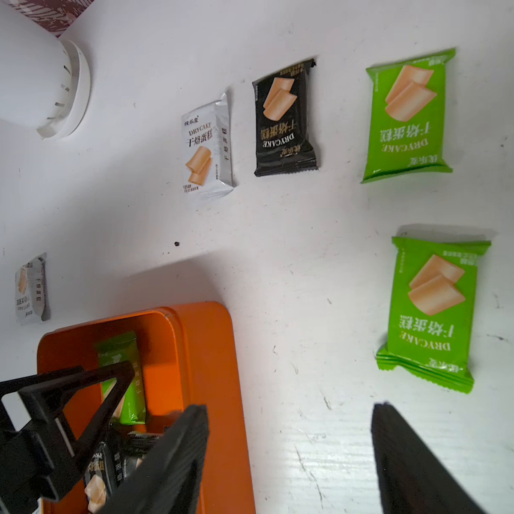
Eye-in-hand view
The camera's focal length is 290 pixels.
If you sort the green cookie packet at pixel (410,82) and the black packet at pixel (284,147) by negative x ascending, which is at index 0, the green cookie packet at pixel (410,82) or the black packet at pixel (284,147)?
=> the green cookie packet
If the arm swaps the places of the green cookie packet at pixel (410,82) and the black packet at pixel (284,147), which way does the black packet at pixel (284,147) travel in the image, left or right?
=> right
